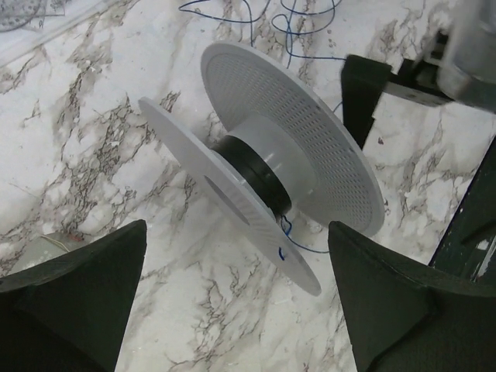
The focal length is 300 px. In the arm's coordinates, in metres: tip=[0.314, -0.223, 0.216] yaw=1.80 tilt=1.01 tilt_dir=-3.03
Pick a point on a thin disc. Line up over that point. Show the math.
Thin disc: at (246, 84)
Where the gripper would land: (213, 228)
Error right in the picture ≈ 0.012 m
Error up in the picture ≈ 0.096 m
Picture right, in the arm's axes = (cos(yaw), sin(yaw)) = (cos(1.80), sin(1.80)) = (-0.227, 0.974)
Picture up, in the arm's axes = (-sin(yaw), cos(yaw)) = (-0.974, -0.227)
Move = error right × picture right + error up × picture up = 0.012 × (-0.227, 0.974) + 0.096 × (-0.974, -0.227) = (-0.096, -0.010) m
Goal = tip + move = (0.314, -0.223) + (-0.096, -0.010) = (0.218, -0.233) m
Distance to move = √((-0.096)² + (-0.010)²) = 0.097 m
Lined up before moving (within 0.02 m)? 0.097 ≥ 0.02, so no
